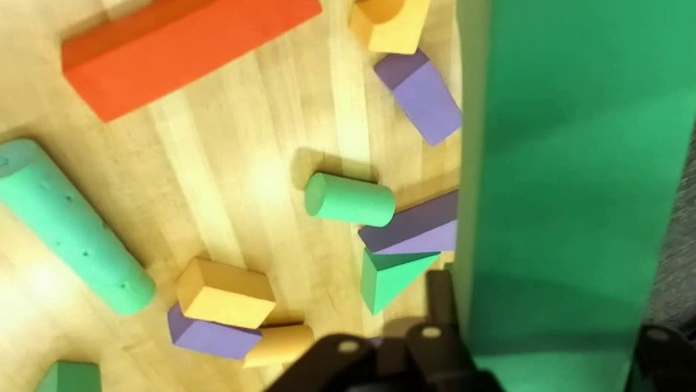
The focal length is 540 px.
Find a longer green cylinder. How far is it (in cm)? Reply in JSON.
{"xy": [19, 174], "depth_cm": 32.7}
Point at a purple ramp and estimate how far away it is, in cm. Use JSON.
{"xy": [420, 231], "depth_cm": 53.6}
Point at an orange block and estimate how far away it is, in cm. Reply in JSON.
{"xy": [151, 52], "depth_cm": 31.4}
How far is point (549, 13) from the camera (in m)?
0.092
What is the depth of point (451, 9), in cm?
41.9
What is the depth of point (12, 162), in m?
0.332
